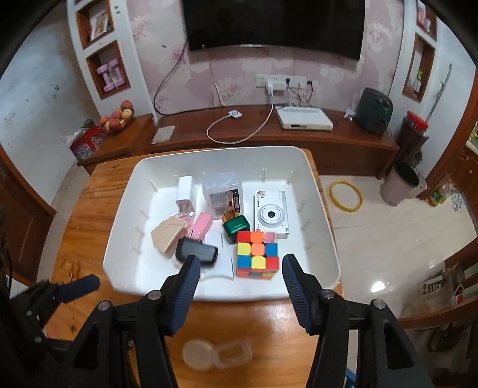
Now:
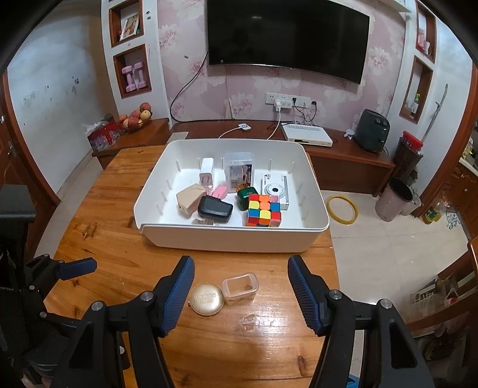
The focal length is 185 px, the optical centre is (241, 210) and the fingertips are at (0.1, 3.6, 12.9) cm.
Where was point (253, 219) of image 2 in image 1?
[243, 269]
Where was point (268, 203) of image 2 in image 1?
[261, 244]
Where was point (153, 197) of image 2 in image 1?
[125, 238]
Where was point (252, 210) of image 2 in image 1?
[242, 257]
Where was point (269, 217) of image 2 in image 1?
[264, 266]
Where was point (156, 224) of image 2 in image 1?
[126, 291]
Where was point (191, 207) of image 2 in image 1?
[169, 249]
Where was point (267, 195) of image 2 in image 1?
[261, 232]
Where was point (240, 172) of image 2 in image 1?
[224, 199]
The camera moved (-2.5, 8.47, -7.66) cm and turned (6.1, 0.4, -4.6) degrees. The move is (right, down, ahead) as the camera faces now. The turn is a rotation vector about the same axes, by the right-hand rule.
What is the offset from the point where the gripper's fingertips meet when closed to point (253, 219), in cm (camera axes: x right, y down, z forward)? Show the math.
Match in image 1: (243, 269)
Lens distortion: small
Without the rotation = (243, 269) rotated by (-6.1, -0.4, 4.6) degrees = (236, 291)
Parallax in y = 291 - 219 = 72 px
Pixels from centre = 291 - 210 = 81 px
Depth = (focal length * move down - pixels from centre * move ahead) / parallax = (185 * 8.47 - 81 * (-7.66)) / 72 = (1566.95 - (-620.46)) / 72 = 2187.41 / 72 = 30.4 cm
Right of the camera = (x - centre x) * depth / focal length = (253 - 241) * 30.4 / 185 = 2.0 cm
Down from the camera = (y - centre y) * depth / focal length = (219 - 210) * 30.4 / 185 = 1.5 cm
From the fingertips = (right, down, depth) - fingertips = (2.0, 1.5, 30.4) - (0.1, 3.6, 12.9) = (1.9, -2.1, 17.5) cm
Between the fingers? no
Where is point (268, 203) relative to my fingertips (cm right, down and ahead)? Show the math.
Match in image 1: (261, 244)
Lens distortion: small
Without the rotation = (261, 244) rotated by (-6.1, -0.4, 4.6) degrees = (257, 266)
Parallax in y = 266 - 203 = 63 px
Pixels from centre = 266 - 210 = 56 px
Depth = (focal length * move down - pixels from centre * move ahead) / parallax = (185 * 8.47 - 56 * (-7.66)) / 63 = (1566.95 - (-428.96)) / 63 = 1995.91 / 63 = 31.7 cm
Right of the camera: about 4.6 cm
Down from the camera: about -1.4 cm
From the fingertips = (right, down, depth) - fingertips = (4.6, -1.4, 31.7) - (0.1, 3.6, 12.9) = (4.5, -5.0, 18.8) cm
Between the fingers? no
